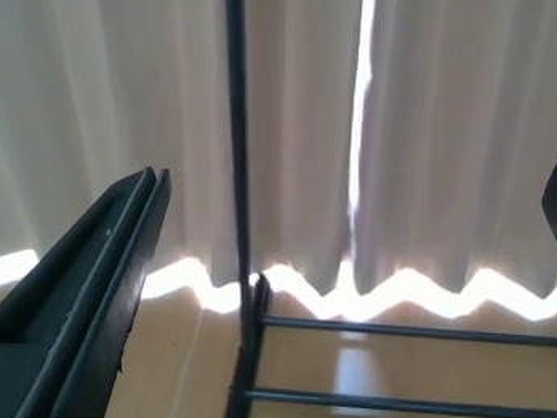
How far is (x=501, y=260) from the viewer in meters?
1.00

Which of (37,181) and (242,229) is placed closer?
(242,229)

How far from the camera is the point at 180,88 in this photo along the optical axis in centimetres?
88.1

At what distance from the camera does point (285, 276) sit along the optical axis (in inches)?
42.46

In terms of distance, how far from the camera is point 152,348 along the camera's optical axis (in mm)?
970

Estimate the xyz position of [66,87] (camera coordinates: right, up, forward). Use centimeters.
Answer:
(-35.9, 20.8, 91.3)

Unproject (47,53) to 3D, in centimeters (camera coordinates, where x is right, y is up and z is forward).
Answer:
(-37.5, 25.4, 87.4)

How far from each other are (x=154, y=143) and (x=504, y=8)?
1.980 ft

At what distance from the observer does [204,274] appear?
108.5 cm

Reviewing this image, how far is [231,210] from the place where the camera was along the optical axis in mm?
970

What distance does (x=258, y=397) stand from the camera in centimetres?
85.6

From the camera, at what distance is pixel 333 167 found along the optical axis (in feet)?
2.92

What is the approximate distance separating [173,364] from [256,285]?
0.723 ft

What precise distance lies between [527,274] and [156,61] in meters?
0.79

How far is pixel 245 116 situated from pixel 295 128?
0.804 feet

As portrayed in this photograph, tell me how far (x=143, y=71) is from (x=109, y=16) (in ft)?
0.32

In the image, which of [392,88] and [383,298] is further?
[383,298]

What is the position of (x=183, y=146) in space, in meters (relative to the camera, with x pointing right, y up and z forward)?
(-0.168, 0.113, 0.952)

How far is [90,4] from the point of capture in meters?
0.77

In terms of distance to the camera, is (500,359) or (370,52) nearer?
(370,52)

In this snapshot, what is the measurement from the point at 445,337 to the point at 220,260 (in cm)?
45.8
